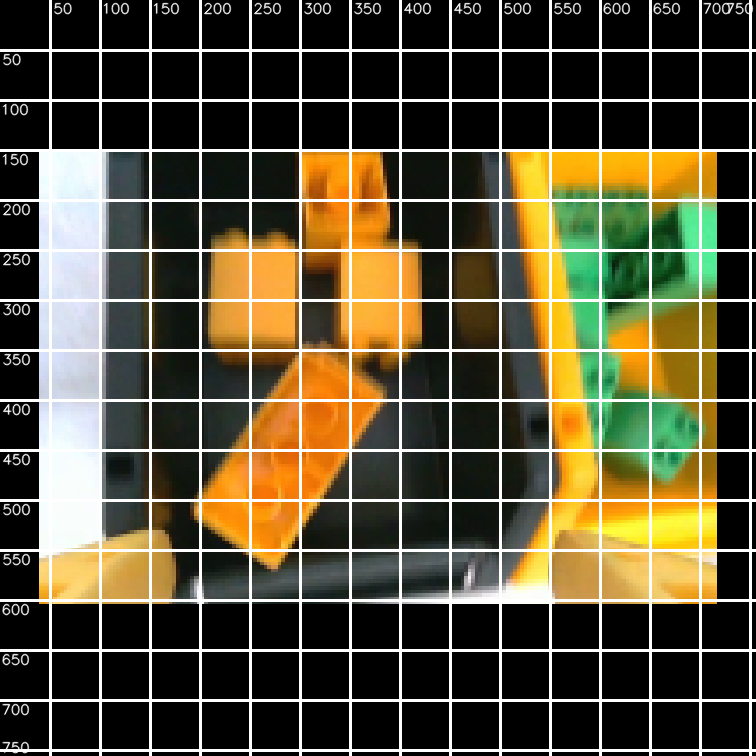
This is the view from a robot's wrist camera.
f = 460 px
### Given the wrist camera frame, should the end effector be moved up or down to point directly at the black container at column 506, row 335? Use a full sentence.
For the jaws to point directly at the black container at column 506, row 335, the camera frame direction is up.

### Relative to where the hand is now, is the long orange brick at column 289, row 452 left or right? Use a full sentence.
Relative to the end effector, the long orange brick at column 289, row 452 falls on the left.

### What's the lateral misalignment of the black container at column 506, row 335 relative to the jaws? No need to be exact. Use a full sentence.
The horizontal offset in the image from the tool tip to the black container at column 506, row 335 is 0.04 m right.

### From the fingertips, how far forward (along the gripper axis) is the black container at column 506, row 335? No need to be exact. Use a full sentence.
In the gripper's forward direction, the gap from the tips to the black container at column 506, row 335 measures 0.06 m.

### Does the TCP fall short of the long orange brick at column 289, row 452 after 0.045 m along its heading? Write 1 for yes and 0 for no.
1

